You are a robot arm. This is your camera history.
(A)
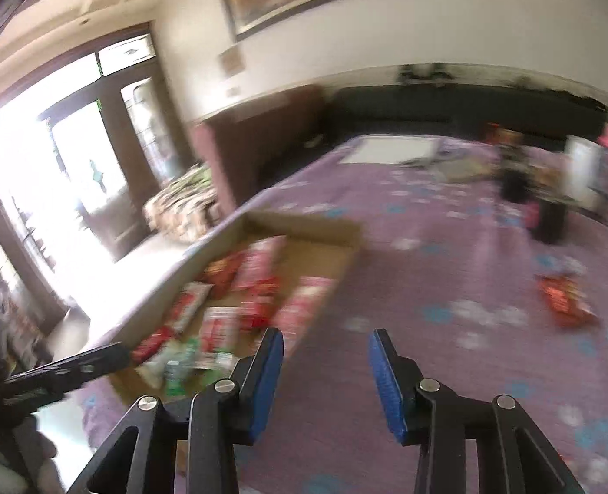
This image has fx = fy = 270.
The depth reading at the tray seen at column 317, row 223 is 33.4 cm.
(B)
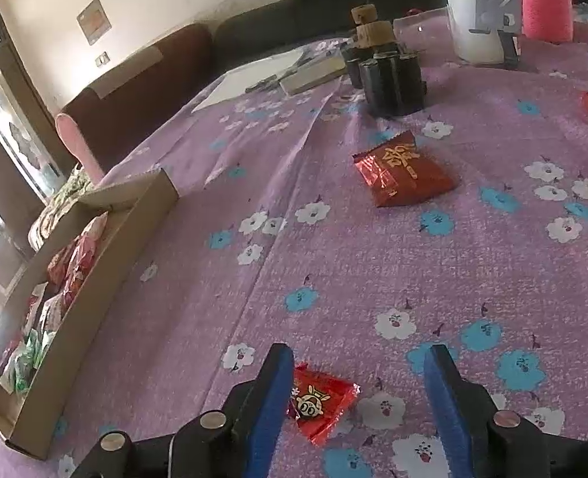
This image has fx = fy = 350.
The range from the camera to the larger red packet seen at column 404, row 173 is 22.2 cm.
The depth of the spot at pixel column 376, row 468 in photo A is 12.7 cm.
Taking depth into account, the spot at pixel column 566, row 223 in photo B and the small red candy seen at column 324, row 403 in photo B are 16.6 cm apart.
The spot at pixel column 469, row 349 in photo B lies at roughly 13.9 cm from the camera.
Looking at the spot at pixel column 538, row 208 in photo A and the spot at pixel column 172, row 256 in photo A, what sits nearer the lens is the spot at pixel column 538, row 208 in photo A.
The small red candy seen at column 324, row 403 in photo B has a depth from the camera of 13.8 cm.
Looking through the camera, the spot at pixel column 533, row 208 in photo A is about 23.8 cm away.
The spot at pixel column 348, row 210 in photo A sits 39.7 cm from the camera.
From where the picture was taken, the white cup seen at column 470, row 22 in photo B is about 30.8 cm away.
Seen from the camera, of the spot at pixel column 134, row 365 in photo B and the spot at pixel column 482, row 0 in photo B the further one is the spot at pixel column 482, row 0 in photo B.
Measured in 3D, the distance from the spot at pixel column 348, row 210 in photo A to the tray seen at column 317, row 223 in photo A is 8.4 cm.
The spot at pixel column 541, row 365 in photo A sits 13.6 cm from the camera.
